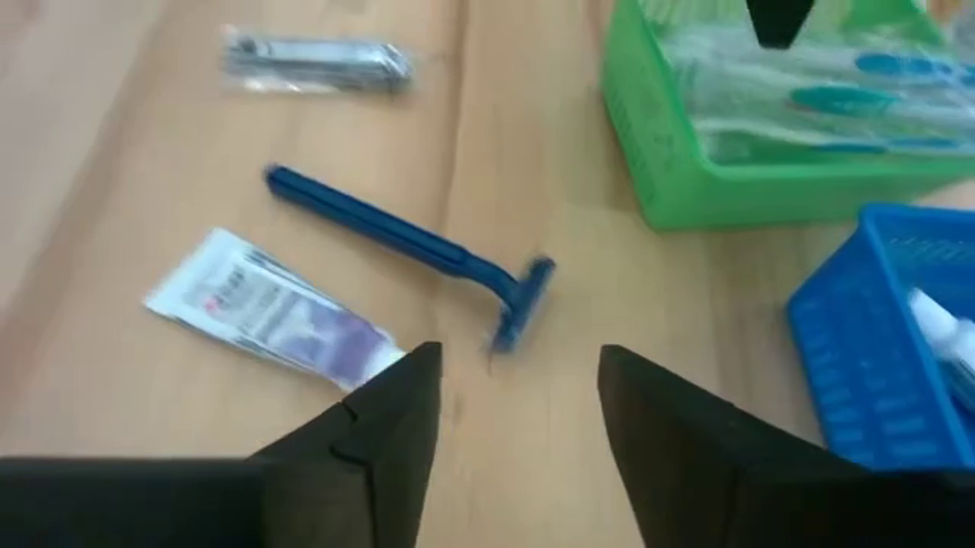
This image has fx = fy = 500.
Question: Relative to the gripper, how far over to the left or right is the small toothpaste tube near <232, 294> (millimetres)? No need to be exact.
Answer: left by 94 millimeters

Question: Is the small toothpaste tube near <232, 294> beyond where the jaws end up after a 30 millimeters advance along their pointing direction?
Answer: yes

